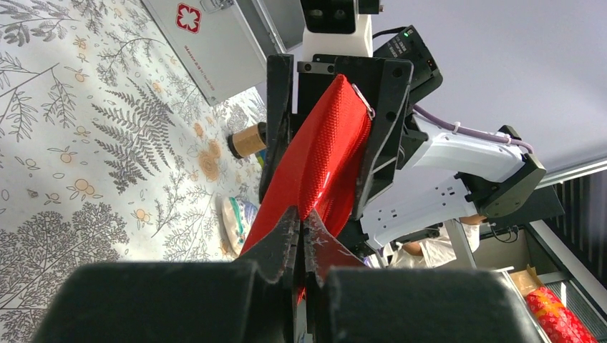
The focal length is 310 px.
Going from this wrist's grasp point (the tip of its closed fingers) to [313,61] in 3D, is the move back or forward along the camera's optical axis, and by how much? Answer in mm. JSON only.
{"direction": "forward", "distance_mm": 111}

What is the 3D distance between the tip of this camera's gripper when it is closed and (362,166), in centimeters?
7.5

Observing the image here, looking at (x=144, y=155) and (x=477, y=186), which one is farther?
(x=477, y=186)

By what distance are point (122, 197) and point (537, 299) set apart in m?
4.535

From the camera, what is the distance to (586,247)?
3.962 metres

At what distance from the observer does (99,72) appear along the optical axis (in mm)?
309

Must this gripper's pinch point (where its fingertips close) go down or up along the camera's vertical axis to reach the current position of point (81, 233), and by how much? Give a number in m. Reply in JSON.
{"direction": "down", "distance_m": 0.027}

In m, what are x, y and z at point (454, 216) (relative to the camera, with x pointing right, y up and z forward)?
(0.254, -0.071, 0.522)

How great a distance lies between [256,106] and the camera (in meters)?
0.713

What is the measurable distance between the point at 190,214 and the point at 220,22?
0.272 meters

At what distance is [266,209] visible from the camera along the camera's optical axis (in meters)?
0.149

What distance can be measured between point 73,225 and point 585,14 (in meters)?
0.962

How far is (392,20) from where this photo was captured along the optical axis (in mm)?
686

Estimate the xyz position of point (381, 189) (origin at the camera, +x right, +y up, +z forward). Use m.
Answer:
(0.063, -0.012, 0.253)

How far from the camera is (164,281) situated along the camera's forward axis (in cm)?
3.3

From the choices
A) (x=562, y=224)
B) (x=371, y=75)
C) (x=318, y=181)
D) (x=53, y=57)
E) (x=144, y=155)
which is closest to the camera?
(x=318, y=181)

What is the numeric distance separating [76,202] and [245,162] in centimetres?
32.9

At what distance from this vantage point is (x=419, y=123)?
39.2cm

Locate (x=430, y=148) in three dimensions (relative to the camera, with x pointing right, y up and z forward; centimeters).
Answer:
(15.9, 3.3, 38.8)

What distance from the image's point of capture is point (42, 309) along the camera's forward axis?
0.648 ft

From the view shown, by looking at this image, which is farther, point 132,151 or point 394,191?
point 394,191

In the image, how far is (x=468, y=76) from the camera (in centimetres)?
73.8

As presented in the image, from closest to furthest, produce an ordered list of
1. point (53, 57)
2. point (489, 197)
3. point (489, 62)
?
point (53, 57) < point (489, 197) < point (489, 62)

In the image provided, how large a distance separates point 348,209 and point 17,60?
0.279 meters

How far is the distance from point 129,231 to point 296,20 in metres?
0.522

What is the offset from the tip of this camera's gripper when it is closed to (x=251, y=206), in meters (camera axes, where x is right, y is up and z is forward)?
(-0.078, -0.030, 0.314)

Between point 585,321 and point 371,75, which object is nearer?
point 371,75
